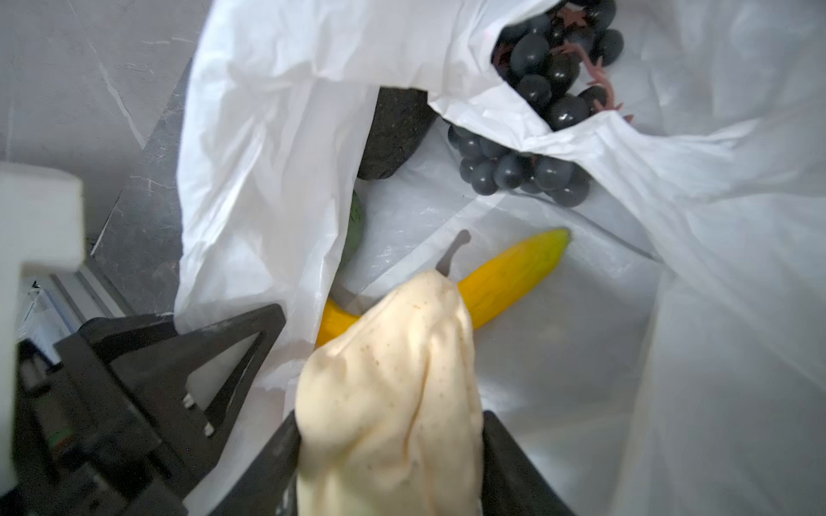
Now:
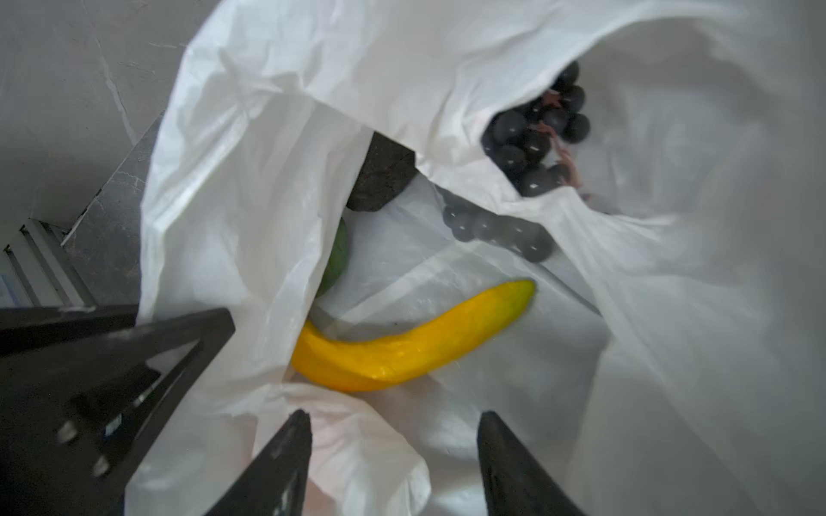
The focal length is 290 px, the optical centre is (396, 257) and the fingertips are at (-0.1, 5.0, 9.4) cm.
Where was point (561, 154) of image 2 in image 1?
[594, 73]
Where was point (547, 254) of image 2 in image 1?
[583, 197]
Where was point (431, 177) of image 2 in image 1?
[445, 114]
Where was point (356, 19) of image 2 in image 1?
out of view
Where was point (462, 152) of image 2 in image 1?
[473, 80]
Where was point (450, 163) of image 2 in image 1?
[462, 94]
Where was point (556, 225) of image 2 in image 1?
[595, 160]
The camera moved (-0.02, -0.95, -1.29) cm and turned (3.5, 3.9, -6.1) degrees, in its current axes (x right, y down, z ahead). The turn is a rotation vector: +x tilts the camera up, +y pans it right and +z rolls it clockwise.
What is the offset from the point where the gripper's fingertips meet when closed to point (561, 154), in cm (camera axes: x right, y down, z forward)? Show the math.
Same point in image 1: (594, 73)
Lens distortion: small, but non-square pixels can throw off triangulation
Depth by eye ≈ 16.4 cm
Right of the camera ≈ 9.4 cm
Down from the camera ≈ -5.5 cm
From the fingertips = (right, down, depth) − fingertips = (9.4, -5.5, 16.4) − (-0.1, 5.0, 9.4) = (9.5, -10.5, 7.0) cm
If I closed now, would that point be between the fingertips? no
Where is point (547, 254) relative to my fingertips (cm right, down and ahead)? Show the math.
Same point in image 1: (583, 197)
Lens distortion: small, but non-square pixels can throw off triangulation
Depth by eye ≈ 17.5 cm
Right of the camera = (x − centre x) × depth ÷ focal length = (547 − 396) × 17.5 ÷ 290 = 9.1 cm
Down from the camera = (y − centre y) × depth ÷ focal length = (254 − 257) × 17.5 ÷ 290 = -0.2 cm
From the fingertips = (right, down, depth) − fingertips = (9.1, -0.2, 17.5) − (-0.1, 5.0, 9.4) = (9.2, -5.2, 8.1) cm
If I closed now, would that point be between the fingertips? no
